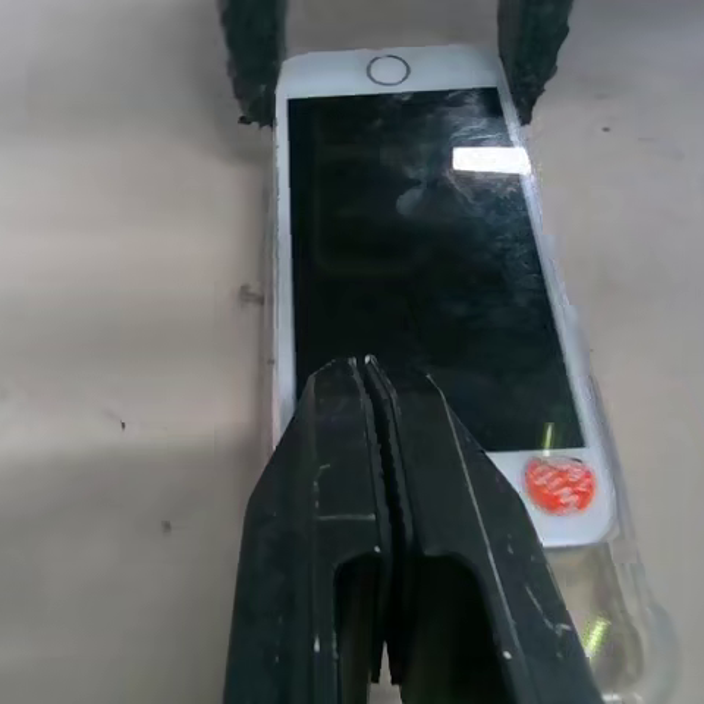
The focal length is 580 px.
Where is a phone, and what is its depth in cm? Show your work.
Pixel: (414, 257)
Edges: (271, 299), (564, 295)
Apparent size = sqrt((564 - 271)**2 + (299 - 295)**2) = 293 px
Physical size ~ 5.6 cm
Distance from the camera = focal length * physical size / apparent size = 580 * 5.6 / 293 = 11.1 cm
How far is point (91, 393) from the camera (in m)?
0.115
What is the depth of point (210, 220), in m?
0.129
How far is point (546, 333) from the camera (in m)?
0.104
